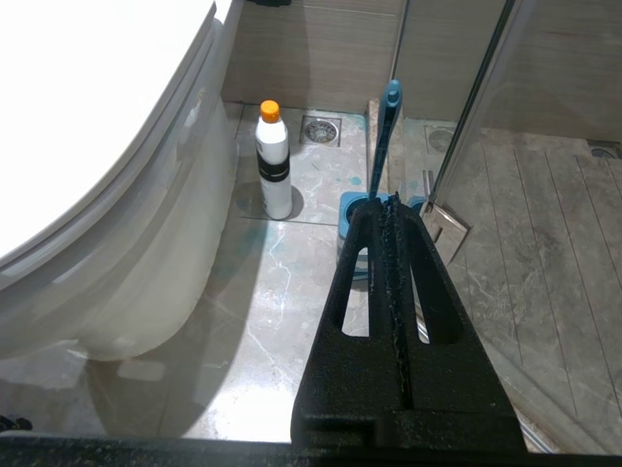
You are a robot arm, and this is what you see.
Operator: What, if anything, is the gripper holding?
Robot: The gripper does not appear to be holding anything.
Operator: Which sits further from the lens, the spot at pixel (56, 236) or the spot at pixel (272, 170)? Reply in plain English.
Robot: The more distant is the spot at pixel (272, 170).
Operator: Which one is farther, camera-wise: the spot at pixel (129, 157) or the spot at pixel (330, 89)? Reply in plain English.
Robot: The spot at pixel (330, 89) is further away.
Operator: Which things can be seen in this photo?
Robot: In view are a white toilet, a white bottle with an orange cap, a blue-handled brush-like tool in a blue holder, floor drains, a glass partition, tiled floor and walls, and a black gripper.
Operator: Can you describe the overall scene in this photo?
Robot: This is a bathroom seen from above, with part of a white toilet on the left and a glass partition on the right. Items stand on the shiny tiled floor between them, and a black gripper reaches in from the bottom of the view.
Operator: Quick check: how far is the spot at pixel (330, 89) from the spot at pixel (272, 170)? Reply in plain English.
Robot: Roughly 0.387m in a straight line.
